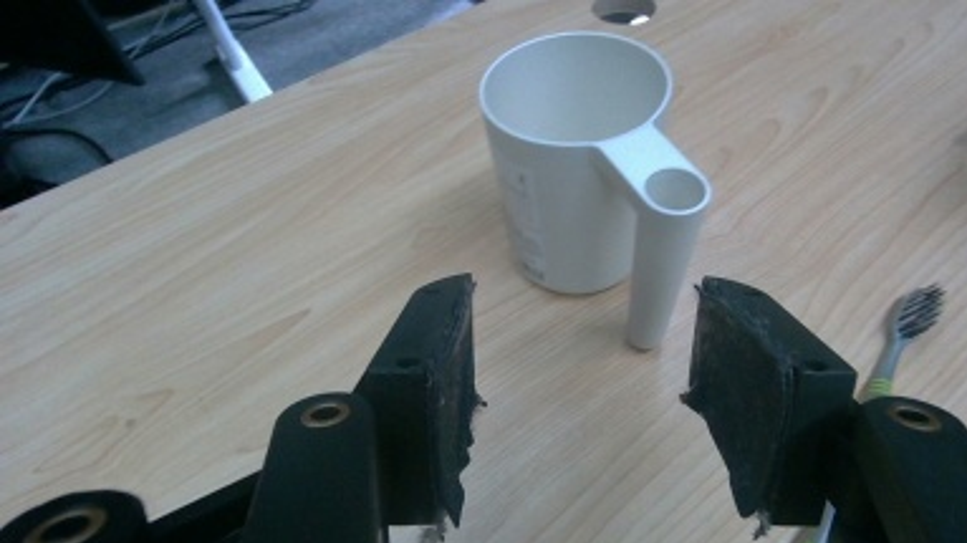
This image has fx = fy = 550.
Prompt: Before I go further, how long is the white cup @ column 592, row 215?
Response: 0.14 metres.

